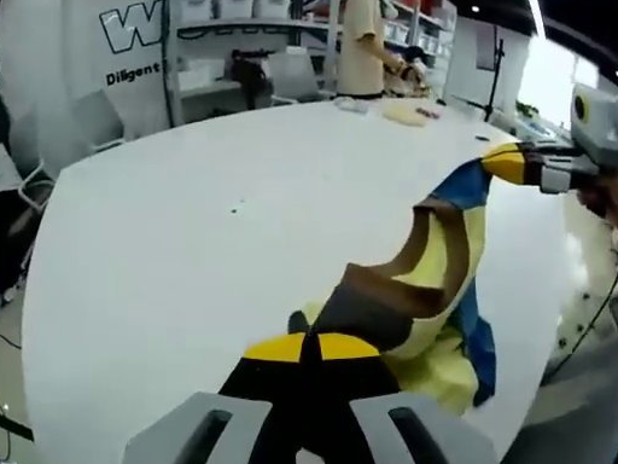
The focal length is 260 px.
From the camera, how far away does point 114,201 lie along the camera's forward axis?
45.5 centimetres

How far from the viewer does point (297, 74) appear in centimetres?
182.5

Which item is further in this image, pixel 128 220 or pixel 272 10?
pixel 272 10

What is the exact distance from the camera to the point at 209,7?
123.6cm

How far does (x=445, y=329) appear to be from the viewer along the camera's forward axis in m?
0.256

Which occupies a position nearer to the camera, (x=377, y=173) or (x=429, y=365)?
(x=429, y=365)

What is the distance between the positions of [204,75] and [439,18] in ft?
13.274

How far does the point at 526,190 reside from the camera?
66.1cm

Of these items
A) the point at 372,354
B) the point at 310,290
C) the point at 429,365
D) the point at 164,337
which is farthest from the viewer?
the point at 310,290

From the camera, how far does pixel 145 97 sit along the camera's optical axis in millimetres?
1753

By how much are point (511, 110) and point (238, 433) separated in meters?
3.921

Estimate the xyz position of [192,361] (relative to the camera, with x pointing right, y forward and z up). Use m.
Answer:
(-0.135, 0.250, -0.153)

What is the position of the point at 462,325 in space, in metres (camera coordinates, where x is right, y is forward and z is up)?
(0.180, 0.248, -0.112)

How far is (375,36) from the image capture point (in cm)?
104.0

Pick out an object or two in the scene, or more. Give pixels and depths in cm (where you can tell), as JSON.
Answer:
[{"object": "garment", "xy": [423, 293]}, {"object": "bench", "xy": [217, 231], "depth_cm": 41.6}]

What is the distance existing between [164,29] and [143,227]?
2.244 m

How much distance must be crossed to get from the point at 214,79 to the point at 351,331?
235.8 cm

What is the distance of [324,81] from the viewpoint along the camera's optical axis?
7.201 feet
